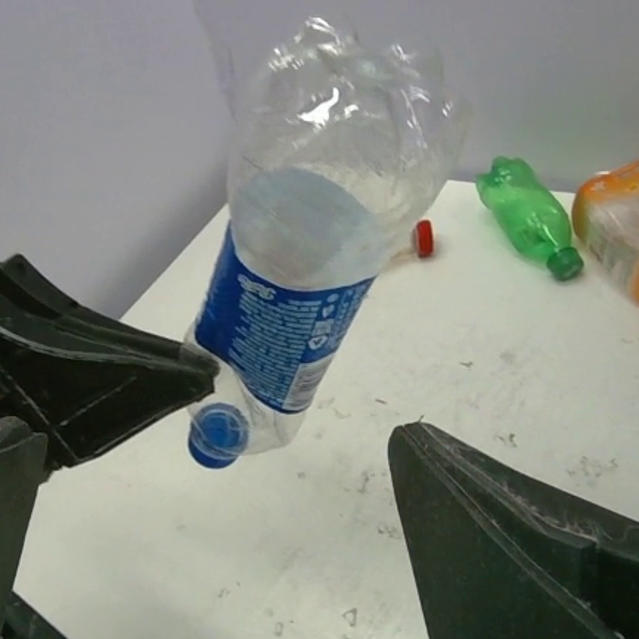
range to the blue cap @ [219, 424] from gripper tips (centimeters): 16
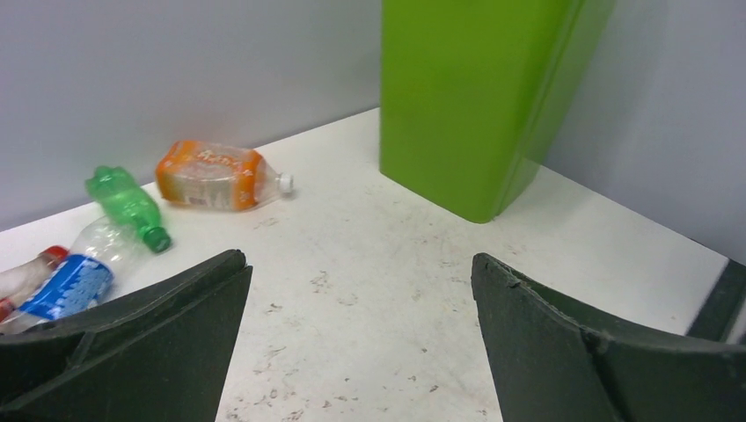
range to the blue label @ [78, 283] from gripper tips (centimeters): 43
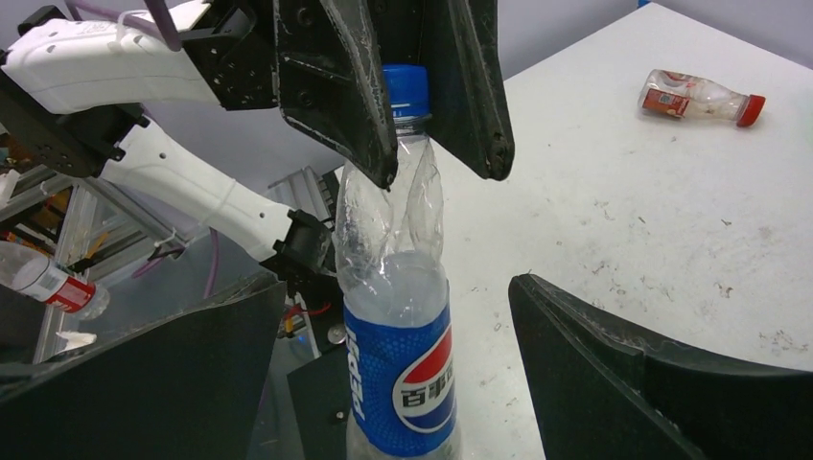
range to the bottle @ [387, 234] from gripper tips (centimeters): 2
